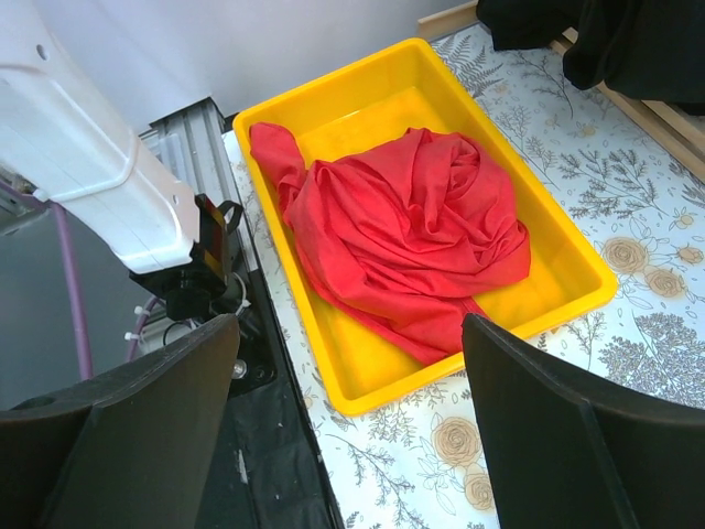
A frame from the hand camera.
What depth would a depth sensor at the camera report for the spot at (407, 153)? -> Approximately 40.7cm
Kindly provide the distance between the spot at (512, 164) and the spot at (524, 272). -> Approximately 10.1cm
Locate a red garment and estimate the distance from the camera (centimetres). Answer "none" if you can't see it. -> (408, 231), 39.7cm
